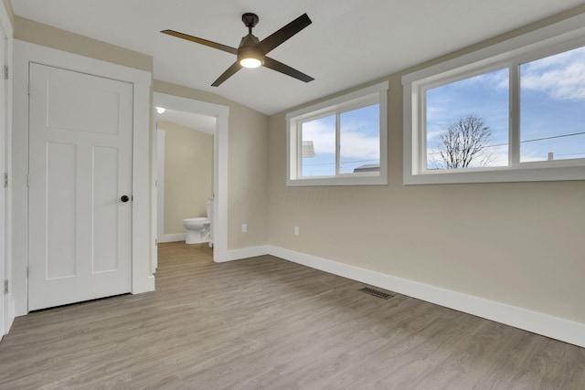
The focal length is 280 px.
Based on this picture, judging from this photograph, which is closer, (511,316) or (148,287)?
(511,316)

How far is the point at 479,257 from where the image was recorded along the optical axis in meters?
2.34

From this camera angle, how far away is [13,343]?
185cm

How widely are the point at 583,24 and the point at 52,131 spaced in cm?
401

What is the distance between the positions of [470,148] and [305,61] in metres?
1.76

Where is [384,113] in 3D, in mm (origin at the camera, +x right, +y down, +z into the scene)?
(972, -861, 3006)

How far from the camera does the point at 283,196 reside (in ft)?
14.3

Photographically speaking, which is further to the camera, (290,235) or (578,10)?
(290,235)

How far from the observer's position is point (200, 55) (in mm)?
2877

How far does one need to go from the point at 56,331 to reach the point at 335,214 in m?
2.81

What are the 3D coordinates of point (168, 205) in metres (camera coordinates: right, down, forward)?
(-2.53, 0.22, 5.81)

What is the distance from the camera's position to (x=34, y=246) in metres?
2.34

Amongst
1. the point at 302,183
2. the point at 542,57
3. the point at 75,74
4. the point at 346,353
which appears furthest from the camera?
the point at 302,183

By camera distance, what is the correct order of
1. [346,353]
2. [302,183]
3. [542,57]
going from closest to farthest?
[346,353] < [542,57] < [302,183]

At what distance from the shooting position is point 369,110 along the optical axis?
10.9ft

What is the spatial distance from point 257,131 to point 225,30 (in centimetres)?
209

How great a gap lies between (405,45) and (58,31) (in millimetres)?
2973

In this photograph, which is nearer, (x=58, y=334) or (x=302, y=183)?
(x=58, y=334)

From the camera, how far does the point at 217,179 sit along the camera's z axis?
159 inches

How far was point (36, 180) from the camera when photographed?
2342 millimetres

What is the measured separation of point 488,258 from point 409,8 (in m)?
2.01

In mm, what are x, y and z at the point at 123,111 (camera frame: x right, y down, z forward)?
(-1614, -796, 2719)

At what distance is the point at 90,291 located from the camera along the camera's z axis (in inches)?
102
